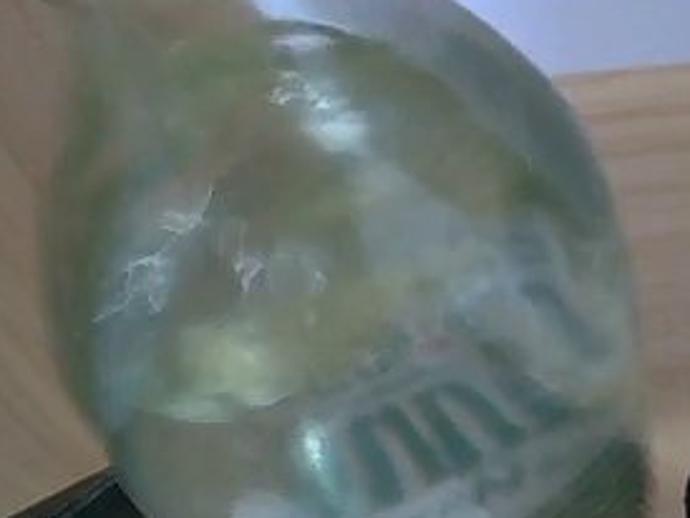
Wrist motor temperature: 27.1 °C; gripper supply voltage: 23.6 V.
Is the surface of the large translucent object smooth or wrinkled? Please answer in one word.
Wrinkled

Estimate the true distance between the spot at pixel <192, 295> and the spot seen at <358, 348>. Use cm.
1.6

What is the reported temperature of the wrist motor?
The wrist motor temperature is reported as 27.1 °C.

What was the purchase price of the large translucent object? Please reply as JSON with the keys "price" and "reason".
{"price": null, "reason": "The price cannot be determined from the photo."}

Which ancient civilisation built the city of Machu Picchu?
The Inca civilisation.

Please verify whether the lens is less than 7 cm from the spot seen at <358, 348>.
Nope

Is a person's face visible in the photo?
No, none is visible.

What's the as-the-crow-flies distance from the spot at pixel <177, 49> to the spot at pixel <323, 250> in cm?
2.2

